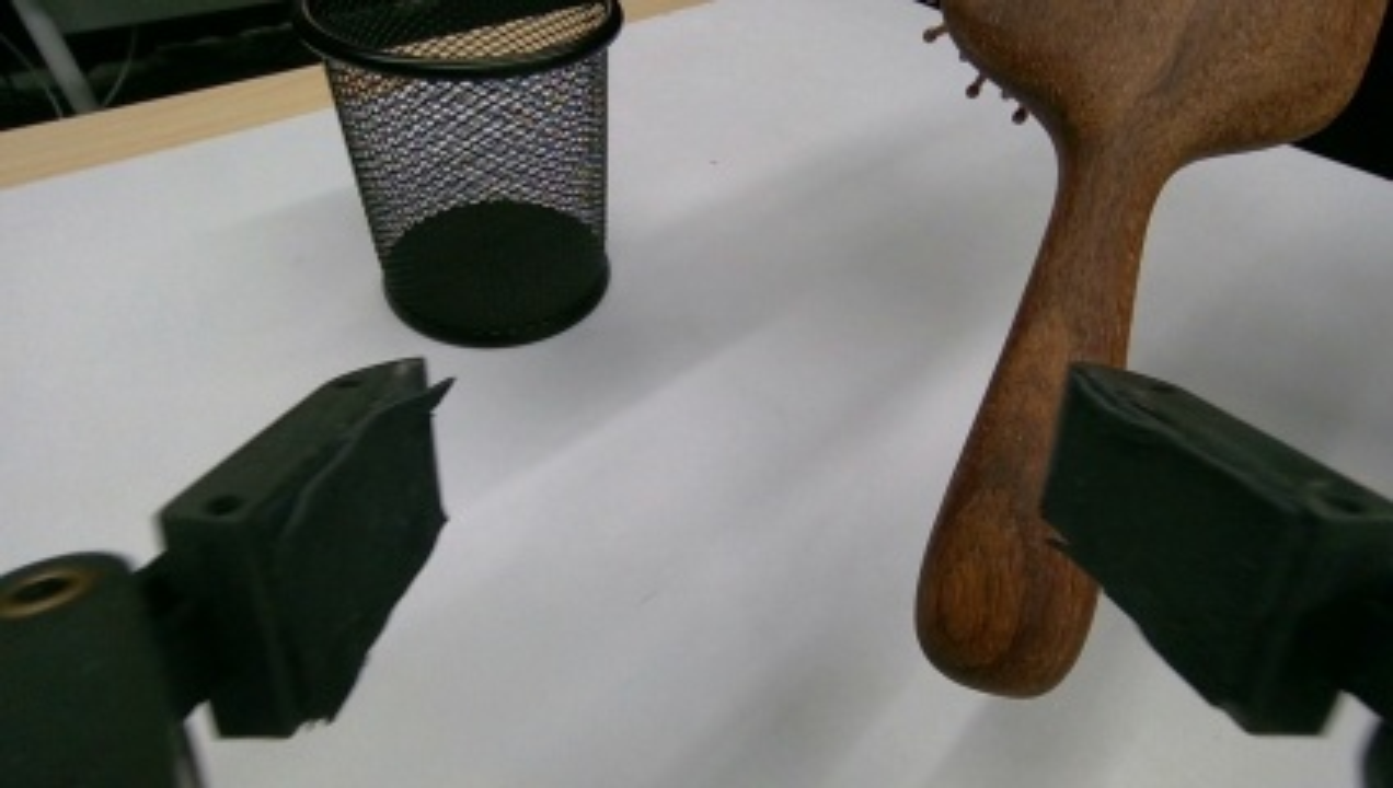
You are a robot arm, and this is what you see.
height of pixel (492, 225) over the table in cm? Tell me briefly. It's 4.6 cm up.
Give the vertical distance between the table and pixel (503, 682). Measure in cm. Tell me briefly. Its height is 0.0 cm.
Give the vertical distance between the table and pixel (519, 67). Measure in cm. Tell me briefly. It's 9.4 cm up.
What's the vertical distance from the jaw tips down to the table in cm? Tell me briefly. I'd estimate 8.7 cm.
